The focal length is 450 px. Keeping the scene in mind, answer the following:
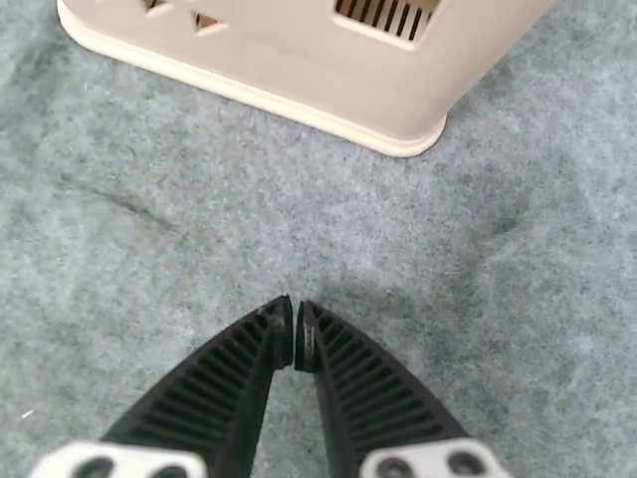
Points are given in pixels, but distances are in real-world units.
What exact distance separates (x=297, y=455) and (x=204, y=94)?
0.12m

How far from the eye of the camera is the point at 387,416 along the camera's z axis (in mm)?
85

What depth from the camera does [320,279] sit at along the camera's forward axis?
153mm

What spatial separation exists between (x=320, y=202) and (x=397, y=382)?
0.260ft

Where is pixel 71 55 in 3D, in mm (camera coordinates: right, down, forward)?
(-89, -64, 156)

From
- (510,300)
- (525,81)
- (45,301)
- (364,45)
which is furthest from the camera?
(525,81)

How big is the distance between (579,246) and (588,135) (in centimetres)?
4.6

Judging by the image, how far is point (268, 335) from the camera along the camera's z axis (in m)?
0.11

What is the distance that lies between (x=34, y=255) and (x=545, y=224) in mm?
175

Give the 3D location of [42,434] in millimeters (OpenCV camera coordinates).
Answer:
(-83, 57, 130)

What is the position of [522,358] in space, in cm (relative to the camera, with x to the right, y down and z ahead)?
(6.7, 4.1, 15.6)

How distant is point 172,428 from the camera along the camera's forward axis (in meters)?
0.08

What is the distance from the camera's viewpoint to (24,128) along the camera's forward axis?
14.8 cm

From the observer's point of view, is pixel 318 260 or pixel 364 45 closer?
pixel 364 45

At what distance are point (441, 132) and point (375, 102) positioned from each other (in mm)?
42

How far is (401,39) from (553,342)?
0.12 meters

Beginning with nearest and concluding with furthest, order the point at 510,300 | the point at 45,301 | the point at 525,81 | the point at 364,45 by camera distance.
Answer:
the point at 364,45
the point at 45,301
the point at 510,300
the point at 525,81

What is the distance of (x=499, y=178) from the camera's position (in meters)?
0.17

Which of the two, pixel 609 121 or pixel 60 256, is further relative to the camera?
pixel 609 121

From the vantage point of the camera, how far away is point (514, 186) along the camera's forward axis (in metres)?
0.17

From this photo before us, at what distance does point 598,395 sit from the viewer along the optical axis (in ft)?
0.52

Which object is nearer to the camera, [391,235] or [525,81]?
[391,235]

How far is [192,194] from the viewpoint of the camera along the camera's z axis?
152mm
